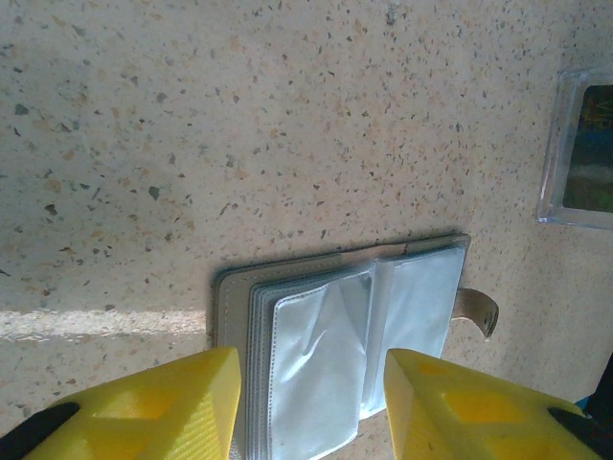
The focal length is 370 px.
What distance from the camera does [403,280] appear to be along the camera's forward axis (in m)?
0.187

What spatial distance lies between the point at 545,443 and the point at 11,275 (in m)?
0.128

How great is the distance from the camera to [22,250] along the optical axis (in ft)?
0.335

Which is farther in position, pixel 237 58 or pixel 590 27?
pixel 590 27

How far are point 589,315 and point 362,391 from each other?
0.405 m

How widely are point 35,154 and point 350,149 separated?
110 millimetres

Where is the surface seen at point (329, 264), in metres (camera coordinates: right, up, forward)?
(0.010, -0.016, 0.164)

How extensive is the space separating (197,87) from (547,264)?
328 mm

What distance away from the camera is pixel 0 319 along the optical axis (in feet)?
0.340

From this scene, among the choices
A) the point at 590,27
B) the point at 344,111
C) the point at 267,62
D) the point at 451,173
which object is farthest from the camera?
the point at 590,27

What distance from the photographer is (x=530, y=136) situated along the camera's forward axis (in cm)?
24.3

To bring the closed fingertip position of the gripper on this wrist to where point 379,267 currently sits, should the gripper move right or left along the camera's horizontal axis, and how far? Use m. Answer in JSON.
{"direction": "right", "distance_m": 0.034}

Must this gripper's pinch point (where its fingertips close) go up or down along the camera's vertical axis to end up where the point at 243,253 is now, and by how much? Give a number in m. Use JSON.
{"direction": "up", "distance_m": 0.025}

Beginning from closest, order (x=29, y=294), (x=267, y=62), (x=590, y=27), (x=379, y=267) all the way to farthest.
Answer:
(x=29, y=294) < (x=267, y=62) < (x=379, y=267) < (x=590, y=27)

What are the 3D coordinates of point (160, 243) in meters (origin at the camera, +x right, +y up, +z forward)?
(-0.049, -0.005, 0.124)

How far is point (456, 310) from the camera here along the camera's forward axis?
24.6 cm

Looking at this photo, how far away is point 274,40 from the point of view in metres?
0.126

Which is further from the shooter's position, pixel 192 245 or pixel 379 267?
pixel 379 267

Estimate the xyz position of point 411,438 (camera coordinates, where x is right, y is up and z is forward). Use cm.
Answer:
(2.0, -4.0, 7.1)

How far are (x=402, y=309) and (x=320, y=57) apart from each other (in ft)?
0.417

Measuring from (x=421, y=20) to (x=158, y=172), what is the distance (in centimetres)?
12.9

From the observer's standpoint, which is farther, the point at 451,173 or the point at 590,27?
the point at 590,27

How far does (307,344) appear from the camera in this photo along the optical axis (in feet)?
0.513

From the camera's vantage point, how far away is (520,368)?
1.179 feet

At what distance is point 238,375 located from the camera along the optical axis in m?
0.091

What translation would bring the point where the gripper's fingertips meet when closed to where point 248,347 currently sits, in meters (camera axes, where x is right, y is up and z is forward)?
(-0.024, -0.013, 0.056)

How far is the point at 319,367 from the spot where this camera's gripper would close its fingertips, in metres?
0.076
